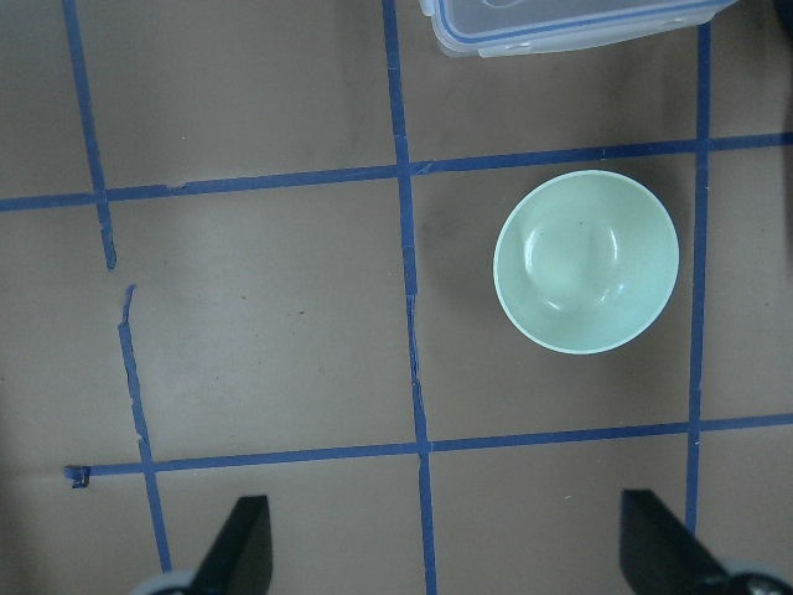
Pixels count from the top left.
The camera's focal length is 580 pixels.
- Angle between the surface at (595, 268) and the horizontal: 14 deg
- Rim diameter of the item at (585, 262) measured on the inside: 12.6 centimetres
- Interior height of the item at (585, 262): 5.0 centimetres
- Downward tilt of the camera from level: 78 deg
